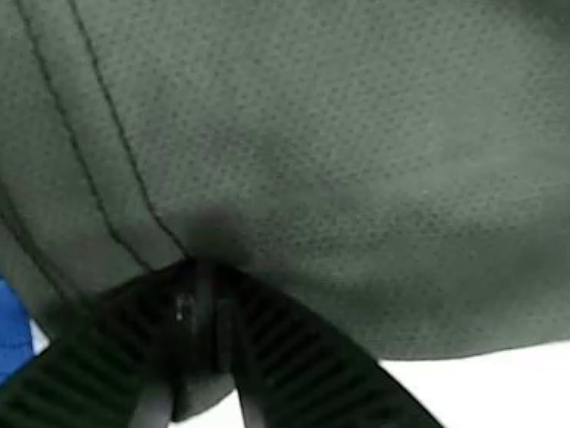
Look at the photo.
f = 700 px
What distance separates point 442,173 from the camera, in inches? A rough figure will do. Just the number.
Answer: 4
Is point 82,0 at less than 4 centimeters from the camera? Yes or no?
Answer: no
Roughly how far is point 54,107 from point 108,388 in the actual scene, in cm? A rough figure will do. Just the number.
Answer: 4
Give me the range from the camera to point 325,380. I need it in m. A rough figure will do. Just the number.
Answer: 0.09
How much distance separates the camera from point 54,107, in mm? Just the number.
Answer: 99
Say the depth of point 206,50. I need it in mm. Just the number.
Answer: 100
